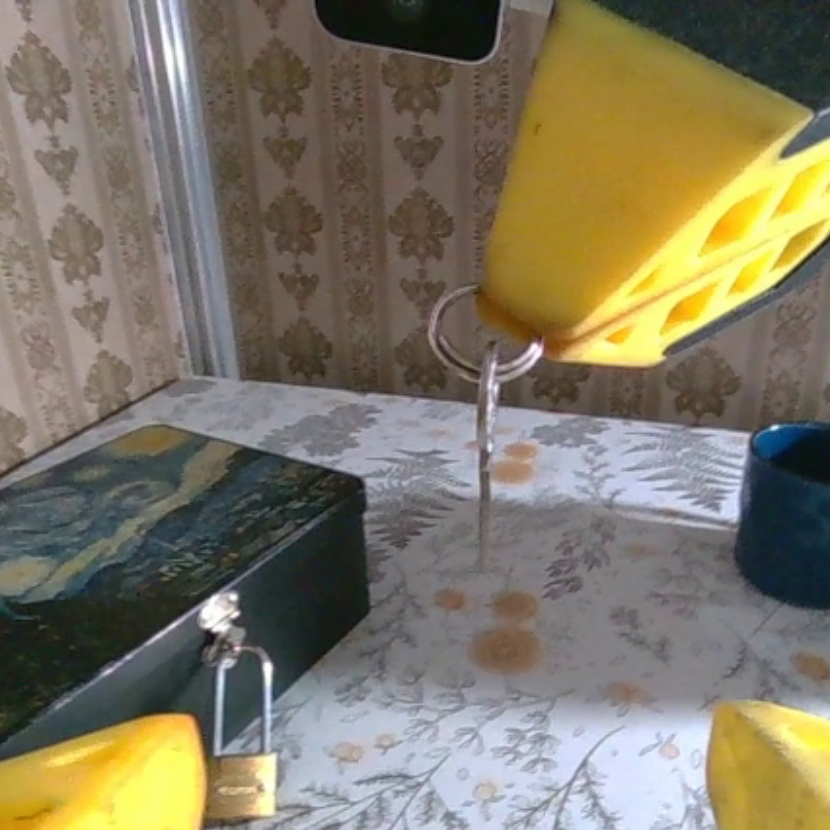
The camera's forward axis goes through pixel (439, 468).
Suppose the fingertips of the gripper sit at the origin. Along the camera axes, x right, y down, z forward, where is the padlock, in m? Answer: (-0.085, 0.099, 0.224)
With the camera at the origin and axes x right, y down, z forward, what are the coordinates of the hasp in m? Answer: (-0.095, 0.066, 0.331)
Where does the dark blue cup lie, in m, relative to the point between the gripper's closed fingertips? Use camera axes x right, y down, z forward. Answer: (0.208, -0.011, 0.319)
